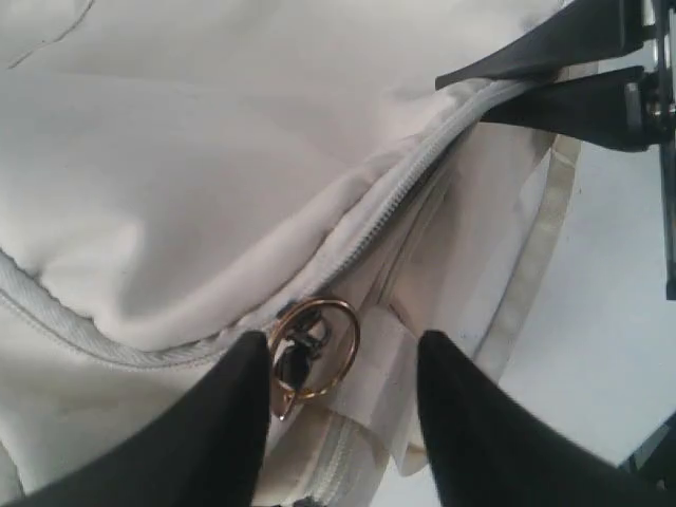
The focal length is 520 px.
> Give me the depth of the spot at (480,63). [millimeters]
190
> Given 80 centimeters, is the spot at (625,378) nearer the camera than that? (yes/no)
yes
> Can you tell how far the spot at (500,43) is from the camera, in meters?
0.219
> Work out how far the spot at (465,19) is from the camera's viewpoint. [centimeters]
24.1
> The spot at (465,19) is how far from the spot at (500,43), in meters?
0.031
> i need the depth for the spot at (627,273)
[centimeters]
38.3
